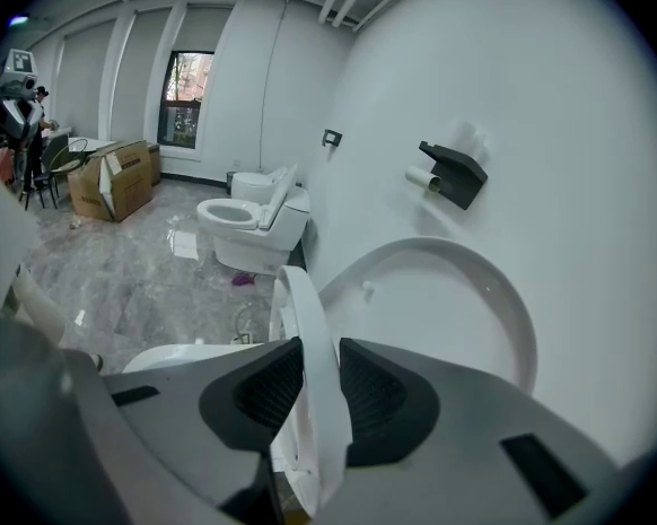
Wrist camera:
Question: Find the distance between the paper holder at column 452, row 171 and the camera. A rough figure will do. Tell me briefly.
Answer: Estimated at 369 millimeters.

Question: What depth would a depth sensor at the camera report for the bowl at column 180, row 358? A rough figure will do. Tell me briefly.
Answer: It's roughly 368 millimeters from the lens.

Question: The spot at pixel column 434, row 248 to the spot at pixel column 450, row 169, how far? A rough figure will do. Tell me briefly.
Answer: About 329 millimeters apart.

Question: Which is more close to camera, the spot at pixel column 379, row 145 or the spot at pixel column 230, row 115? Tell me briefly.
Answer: The spot at pixel column 379, row 145, it seems.

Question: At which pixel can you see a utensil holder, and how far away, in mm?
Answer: I can't find the utensil holder in this picture.

